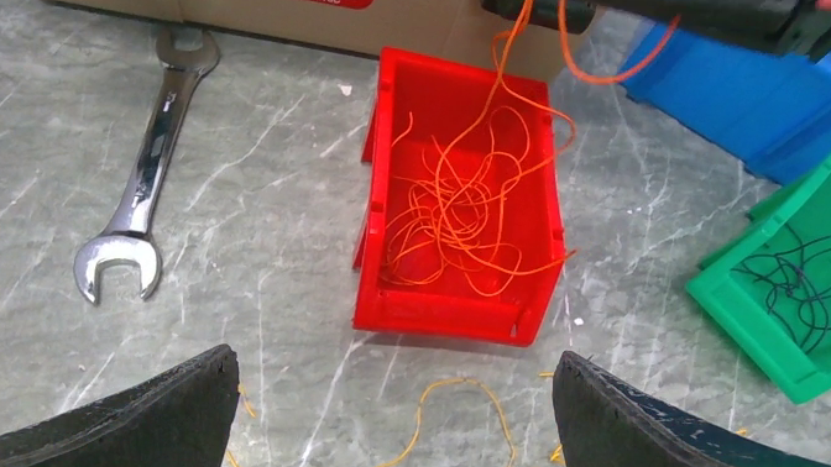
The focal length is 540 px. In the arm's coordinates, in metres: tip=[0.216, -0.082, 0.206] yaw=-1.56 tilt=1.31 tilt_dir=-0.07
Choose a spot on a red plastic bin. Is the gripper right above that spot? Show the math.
Red plastic bin: at (432, 88)
Spot straight below the gripper: (317, 449)
Error right in the image ≈ 0.051 m
Error up in the image ≈ 0.236 m
Image right, in the arm's axes = (cos(yaw), sin(yaw)) = (cos(-1.56), sin(-1.56)) = (0.011, -1.000)
Image up, in the arm's axes = (-sin(yaw), cos(yaw)) = (1.000, 0.011)
Move = error right × image right + error up × image up = 0.051 × (0.011, -1.000) + 0.236 × (1.000, 0.011) = (0.237, -0.048) m
Target = tip + move = (0.216, -0.082) + (0.237, -0.048) = (0.453, -0.130) m
Distance to move = √(0.237² + (-0.048)²) = 0.242 m
Lined up (within 0.02 m)? 0.242 ≥ 0.02, so no
